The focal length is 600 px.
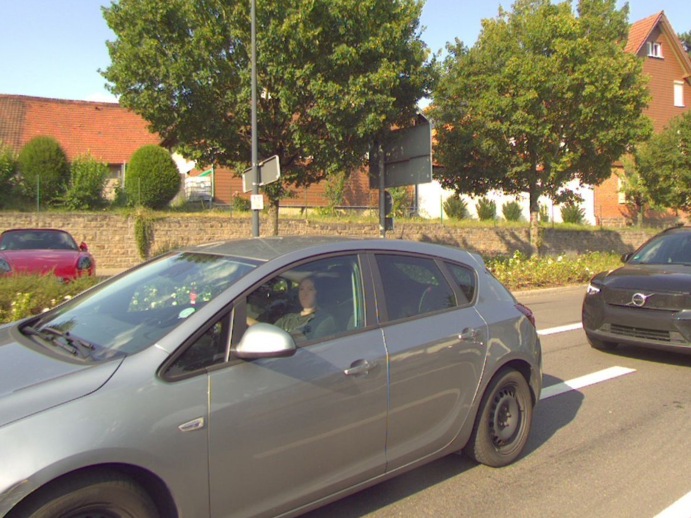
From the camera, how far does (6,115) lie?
37810 millimetres

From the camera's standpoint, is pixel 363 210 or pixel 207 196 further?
pixel 363 210

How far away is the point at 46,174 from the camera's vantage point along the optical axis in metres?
20.8

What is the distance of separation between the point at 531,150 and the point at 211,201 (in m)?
13.7

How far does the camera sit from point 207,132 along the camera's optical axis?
517 inches

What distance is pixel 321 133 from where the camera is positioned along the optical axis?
14699mm

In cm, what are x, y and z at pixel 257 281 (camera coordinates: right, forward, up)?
(-41, 278, -10)

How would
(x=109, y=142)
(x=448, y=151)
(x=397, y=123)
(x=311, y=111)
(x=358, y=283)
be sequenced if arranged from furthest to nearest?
(x=109, y=142), (x=448, y=151), (x=397, y=123), (x=311, y=111), (x=358, y=283)

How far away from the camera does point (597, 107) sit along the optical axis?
54.9 ft

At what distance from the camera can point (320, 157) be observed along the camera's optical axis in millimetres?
13841

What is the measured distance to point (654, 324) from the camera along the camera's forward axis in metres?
6.85

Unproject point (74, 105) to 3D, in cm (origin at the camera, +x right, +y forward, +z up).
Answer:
(-1916, 4129, 1043)

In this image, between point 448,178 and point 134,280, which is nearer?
point 134,280

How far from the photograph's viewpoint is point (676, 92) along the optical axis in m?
36.7

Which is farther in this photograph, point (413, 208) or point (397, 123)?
point (413, 208)

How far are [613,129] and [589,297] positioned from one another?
11381mm

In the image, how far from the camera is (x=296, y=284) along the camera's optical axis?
3392mm

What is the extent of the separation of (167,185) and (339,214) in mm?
7574

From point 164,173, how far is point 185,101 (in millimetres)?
10963

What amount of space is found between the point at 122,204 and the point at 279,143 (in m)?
11.0

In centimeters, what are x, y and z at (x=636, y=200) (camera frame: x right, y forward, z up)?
(1733, 3564, 337)

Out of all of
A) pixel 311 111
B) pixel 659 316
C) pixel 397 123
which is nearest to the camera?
pixel 659 316

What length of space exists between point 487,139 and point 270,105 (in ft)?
20.6
